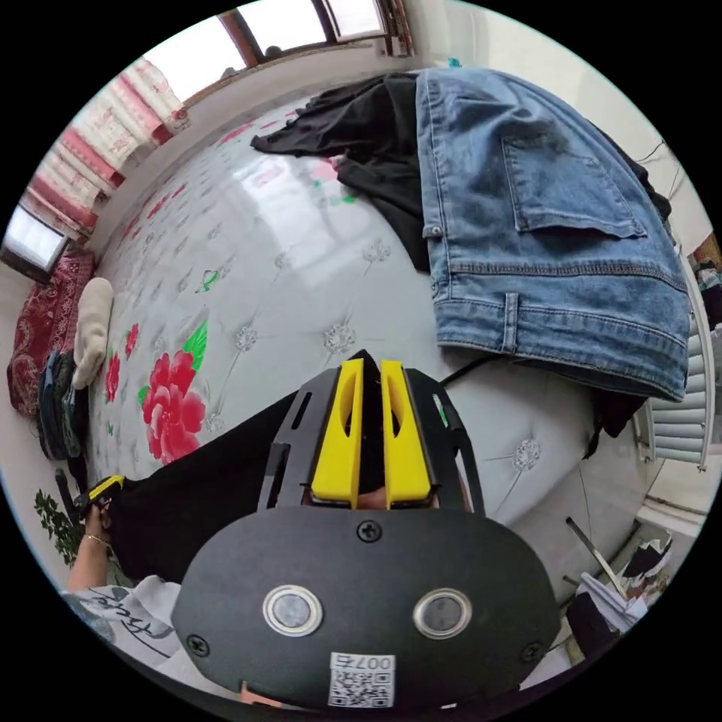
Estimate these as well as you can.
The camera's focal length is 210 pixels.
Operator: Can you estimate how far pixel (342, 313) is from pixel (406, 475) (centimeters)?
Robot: About 19.2 centimeters
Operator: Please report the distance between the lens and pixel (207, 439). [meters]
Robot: About 0.228 meters
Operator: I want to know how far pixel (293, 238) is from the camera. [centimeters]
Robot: About 26.4 centimeters
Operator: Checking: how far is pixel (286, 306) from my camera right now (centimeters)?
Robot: About 24.1 centimeters
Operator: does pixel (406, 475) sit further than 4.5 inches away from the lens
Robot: No
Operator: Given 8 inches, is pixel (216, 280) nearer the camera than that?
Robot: No
